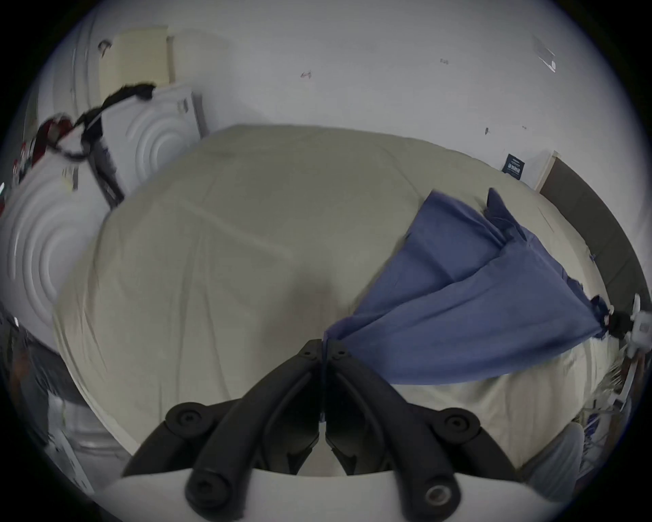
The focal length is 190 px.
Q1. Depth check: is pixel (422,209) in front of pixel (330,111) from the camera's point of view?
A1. yes

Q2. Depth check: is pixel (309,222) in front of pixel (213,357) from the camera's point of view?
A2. no

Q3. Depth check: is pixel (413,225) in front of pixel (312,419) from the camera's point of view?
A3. no

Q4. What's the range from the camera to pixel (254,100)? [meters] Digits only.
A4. 0.724

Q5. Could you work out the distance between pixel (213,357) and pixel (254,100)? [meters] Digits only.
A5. 1.124

